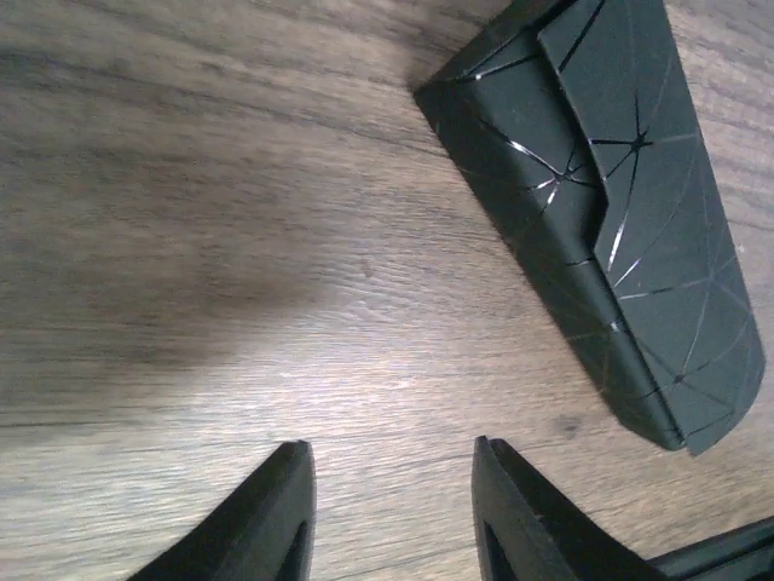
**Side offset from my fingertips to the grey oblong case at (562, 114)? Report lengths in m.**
right by 0.04 metres

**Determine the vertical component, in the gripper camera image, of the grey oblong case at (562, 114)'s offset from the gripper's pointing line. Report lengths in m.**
up by 0.06 metres

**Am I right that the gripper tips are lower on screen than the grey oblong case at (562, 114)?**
yes

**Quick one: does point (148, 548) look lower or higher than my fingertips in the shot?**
lower

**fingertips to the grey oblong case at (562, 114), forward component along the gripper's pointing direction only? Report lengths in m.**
around 0.04 metres

